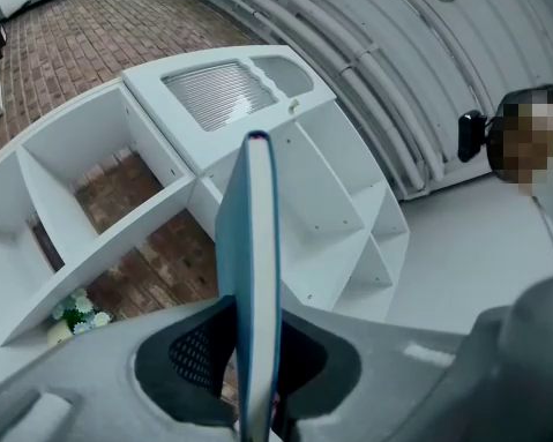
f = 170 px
Q1. How far from the camera would you say the notebook @ (256, 255) is? Measure in inches. Tell me briefly.
A1. Approximately 3.0 in.

Q2. Compute the depth of the surface at (110, 215) in camera coordinates. Measure in inches. Tell me briefly.
A2. 15.4 in, roughly.

Q3. Give the depth of the surface at (237, 59) relative to the camera. Measure in inches. Tell me briefly.
A3. Roughly 14.3 in from the viewpoint.

Q4. The surface at (187, 286) and the notebook @ (256, 255): distance? Measure in inches. Tell me briefly.
A4. Roughly 21.1 in in a straight line.

Q5. Range to the surface at (371, 241)? Measure in inches. Tell me briefly.
A5. Its depth is about 21.7 in.

